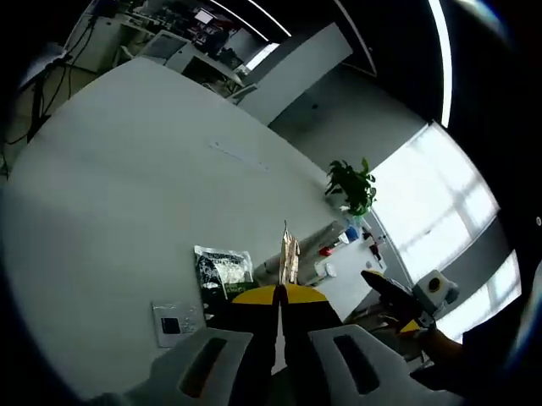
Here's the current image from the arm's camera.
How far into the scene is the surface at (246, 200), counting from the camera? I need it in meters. Approx. 0.457m
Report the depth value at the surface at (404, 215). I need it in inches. Approx. 79.4in
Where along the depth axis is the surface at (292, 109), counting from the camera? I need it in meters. Approx. 3.619m
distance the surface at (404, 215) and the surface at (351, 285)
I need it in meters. Approx. 2.053m
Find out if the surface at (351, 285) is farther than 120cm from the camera No
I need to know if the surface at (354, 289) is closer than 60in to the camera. Yes
